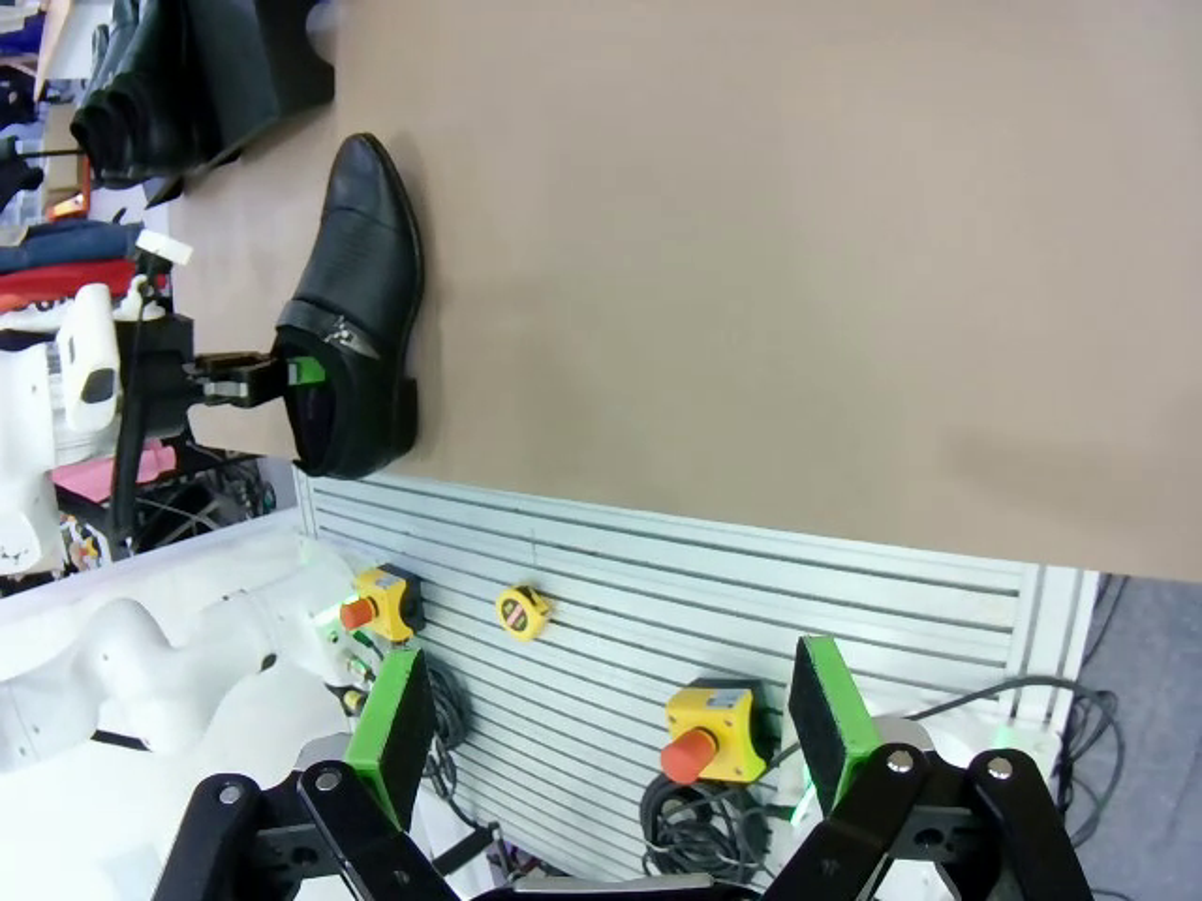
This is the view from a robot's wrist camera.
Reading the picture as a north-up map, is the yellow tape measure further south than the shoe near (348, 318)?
yes
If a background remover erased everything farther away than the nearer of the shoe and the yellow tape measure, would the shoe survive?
yes
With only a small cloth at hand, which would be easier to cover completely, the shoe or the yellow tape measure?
the yellow tape measure
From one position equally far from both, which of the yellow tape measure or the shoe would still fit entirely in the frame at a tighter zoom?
the yellow tape measure
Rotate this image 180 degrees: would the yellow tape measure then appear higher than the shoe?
yes
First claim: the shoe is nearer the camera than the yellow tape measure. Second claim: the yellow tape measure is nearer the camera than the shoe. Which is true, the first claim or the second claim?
the first claim
